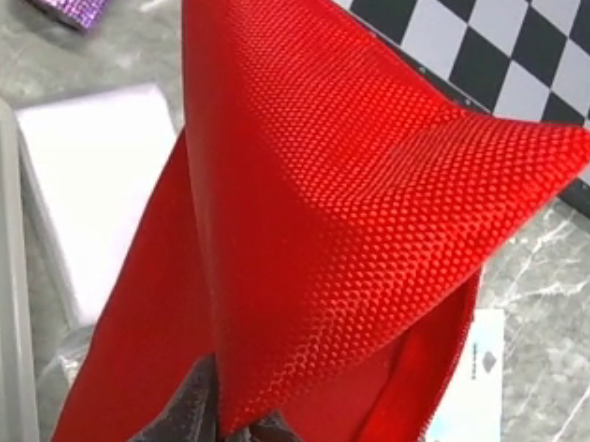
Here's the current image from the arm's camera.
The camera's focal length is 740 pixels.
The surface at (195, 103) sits 14.6 cm from the camera.
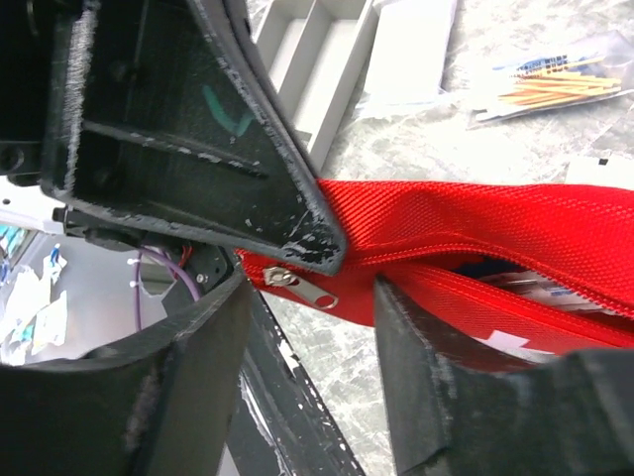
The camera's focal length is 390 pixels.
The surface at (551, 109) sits 29.6 cm from the camera.
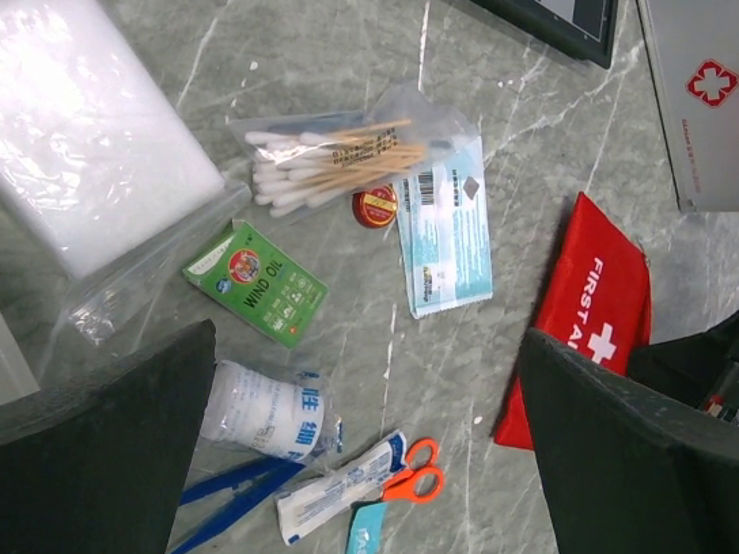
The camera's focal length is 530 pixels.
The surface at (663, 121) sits 47.3 cm from the camera.
